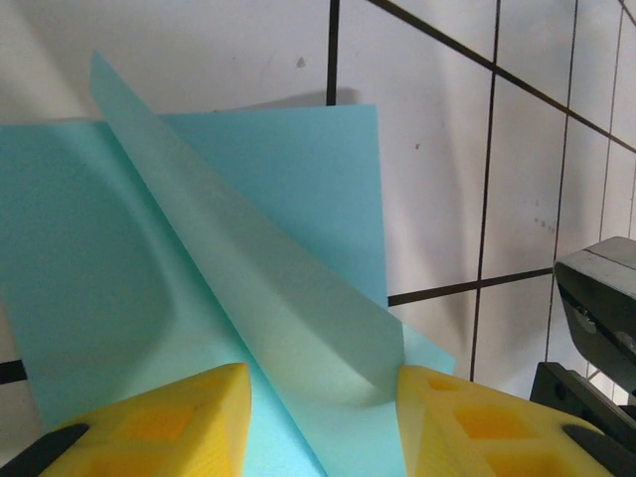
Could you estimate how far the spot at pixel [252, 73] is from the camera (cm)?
About 9.9 centimetres
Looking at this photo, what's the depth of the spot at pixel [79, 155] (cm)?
About 7.6 centimetres
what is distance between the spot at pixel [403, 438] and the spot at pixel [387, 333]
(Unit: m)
About 0.024 metres
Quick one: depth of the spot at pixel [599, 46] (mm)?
About 274 millimetres
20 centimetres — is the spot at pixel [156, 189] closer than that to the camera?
Yep
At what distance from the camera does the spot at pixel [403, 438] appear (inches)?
About 3.5 inches
